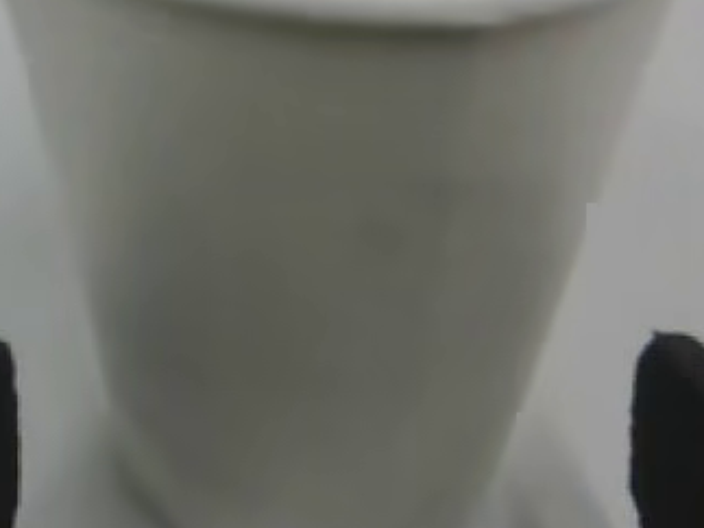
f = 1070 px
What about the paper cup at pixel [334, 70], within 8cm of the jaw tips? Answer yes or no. Yes.
